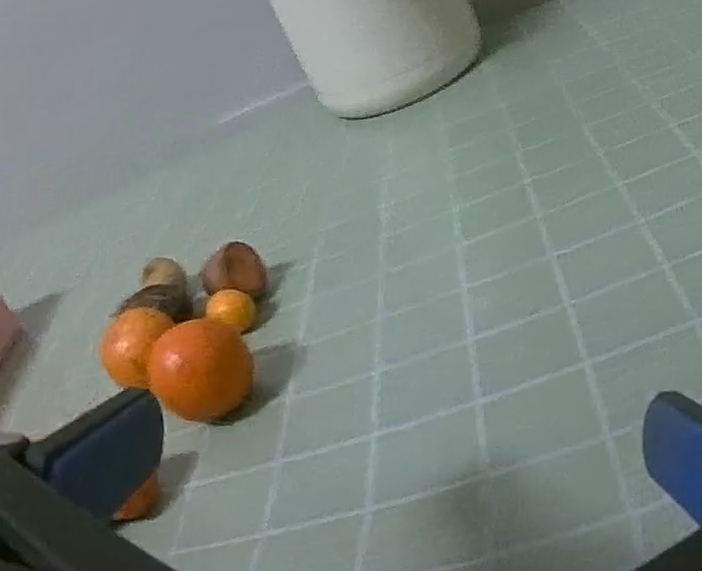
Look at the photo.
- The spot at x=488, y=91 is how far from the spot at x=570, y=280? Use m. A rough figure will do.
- 0.22 m
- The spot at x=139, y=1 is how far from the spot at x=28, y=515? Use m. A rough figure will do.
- 0.61 m
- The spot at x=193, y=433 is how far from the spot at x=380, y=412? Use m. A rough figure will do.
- 0.09 m
